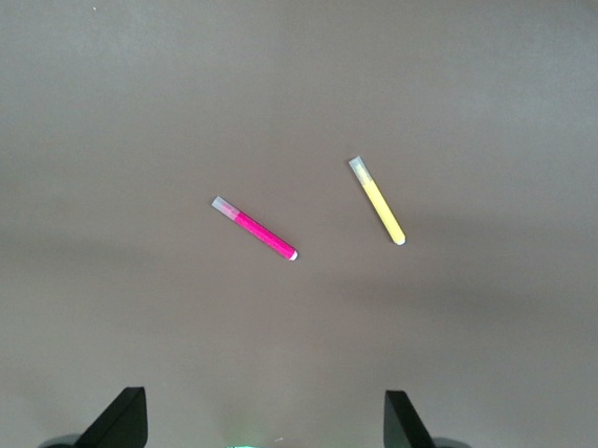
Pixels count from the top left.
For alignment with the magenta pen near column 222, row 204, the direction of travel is left.
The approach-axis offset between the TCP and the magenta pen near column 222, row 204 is 38.5cm.
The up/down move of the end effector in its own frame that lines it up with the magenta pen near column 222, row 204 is 8.0cm up.
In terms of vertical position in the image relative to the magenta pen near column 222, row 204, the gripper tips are further down.
